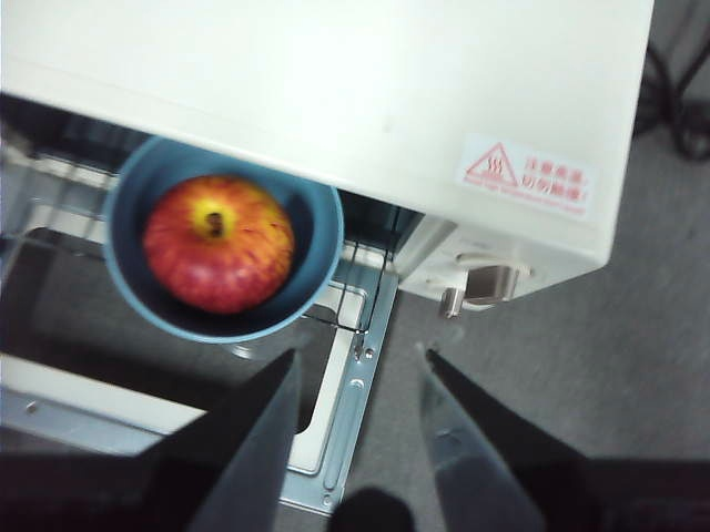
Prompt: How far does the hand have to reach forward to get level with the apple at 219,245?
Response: approx. 115 mm

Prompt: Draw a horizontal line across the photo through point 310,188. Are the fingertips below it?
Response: yes

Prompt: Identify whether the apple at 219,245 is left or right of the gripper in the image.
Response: left

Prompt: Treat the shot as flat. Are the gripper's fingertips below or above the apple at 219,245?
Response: below

